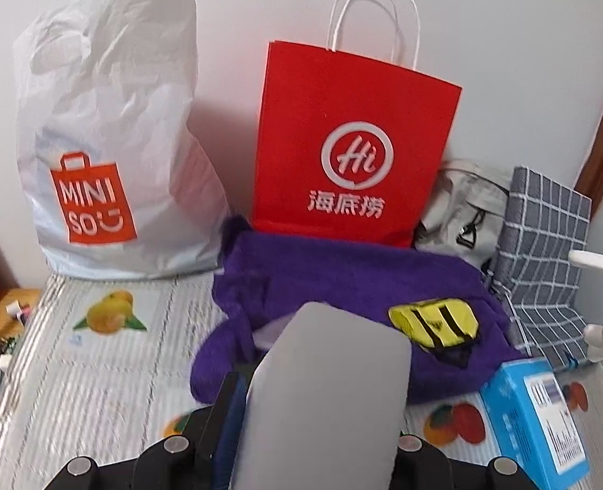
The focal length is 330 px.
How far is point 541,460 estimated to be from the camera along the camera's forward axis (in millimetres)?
196

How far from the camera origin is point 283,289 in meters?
0.39

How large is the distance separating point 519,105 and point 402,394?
606 mm

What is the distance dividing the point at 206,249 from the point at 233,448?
323mm

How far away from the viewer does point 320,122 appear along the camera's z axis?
0.34m

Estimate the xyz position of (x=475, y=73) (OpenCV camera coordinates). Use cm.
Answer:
(27.7, -29.0, 42.7)

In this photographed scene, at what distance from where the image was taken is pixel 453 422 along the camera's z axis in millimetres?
281

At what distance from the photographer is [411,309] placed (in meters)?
0.38

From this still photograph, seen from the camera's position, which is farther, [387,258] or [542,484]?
[387,258]

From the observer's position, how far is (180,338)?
12.24 inches

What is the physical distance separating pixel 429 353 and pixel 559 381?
24.7 centimetres

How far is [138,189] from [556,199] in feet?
1.85

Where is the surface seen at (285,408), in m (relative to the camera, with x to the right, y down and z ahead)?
(-0.004, 0.041, 0.076)

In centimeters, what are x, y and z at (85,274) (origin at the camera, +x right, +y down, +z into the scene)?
(-26.7, 2.7, 34.4)

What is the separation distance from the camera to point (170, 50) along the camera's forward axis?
0.22 meters

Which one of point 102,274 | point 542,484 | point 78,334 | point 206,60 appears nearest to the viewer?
point 542,484

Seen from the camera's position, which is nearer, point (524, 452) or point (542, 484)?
point (542, 484)

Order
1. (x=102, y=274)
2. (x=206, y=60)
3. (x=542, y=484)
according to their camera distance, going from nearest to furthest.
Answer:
1. (x=542, y=484)
2. (x=102, y=274)
3. (x=206, y=60)

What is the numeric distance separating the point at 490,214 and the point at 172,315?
1.492 feet

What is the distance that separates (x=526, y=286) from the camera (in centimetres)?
42.9

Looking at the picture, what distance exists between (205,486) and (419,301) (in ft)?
1.32

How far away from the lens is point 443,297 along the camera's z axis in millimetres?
431

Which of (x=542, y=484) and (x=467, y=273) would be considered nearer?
(x=542, y=484)
